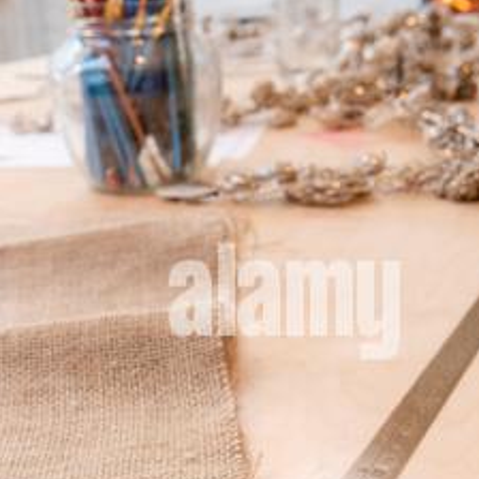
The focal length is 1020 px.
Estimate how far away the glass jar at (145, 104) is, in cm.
107.7
